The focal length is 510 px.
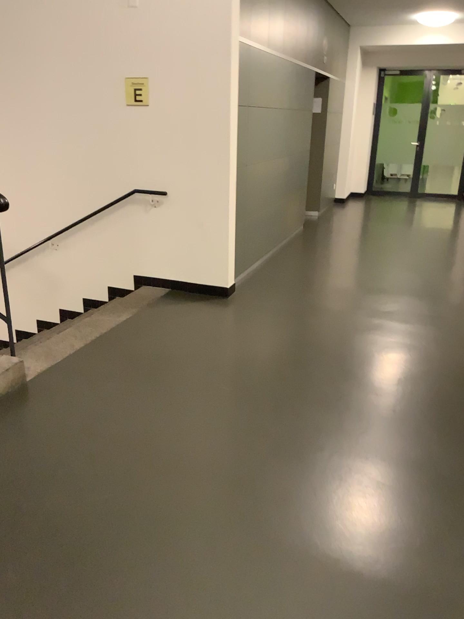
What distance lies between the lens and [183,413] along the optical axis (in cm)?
275

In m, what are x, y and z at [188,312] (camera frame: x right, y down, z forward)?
(-0.35, 0.08, 4.22)

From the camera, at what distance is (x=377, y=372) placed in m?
3.22

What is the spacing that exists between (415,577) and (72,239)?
4168 mm

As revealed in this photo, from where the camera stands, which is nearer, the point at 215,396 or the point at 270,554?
the point at 270,554

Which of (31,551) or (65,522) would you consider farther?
(65,522)

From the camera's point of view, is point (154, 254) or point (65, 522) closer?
point (65, 522)

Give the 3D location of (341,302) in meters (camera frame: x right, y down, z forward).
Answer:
(0.95, 0.00, 4.43)

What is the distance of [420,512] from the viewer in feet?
6.84

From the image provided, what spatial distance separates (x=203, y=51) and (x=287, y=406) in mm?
2838

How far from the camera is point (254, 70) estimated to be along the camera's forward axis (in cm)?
461

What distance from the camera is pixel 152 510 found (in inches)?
81.2

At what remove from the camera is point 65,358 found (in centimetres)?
335

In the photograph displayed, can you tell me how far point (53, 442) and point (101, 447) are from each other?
24 cm

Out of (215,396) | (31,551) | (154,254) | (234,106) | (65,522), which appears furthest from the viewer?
(154,254)

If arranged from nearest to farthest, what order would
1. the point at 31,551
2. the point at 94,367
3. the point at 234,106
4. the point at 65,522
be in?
1. the point at 31,551
2. the point at 65,522
3. the point at 94,367
4. the point at 234,106

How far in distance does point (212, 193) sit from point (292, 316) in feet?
4.07

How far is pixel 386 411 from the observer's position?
9.20ft

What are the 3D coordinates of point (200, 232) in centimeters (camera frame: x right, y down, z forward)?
(-27, -62, 451)

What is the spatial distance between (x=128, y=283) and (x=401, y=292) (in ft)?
8.43

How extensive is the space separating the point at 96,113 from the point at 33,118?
2.16 ft

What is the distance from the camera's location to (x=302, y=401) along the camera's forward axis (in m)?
2.89

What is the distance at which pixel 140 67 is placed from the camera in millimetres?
4223
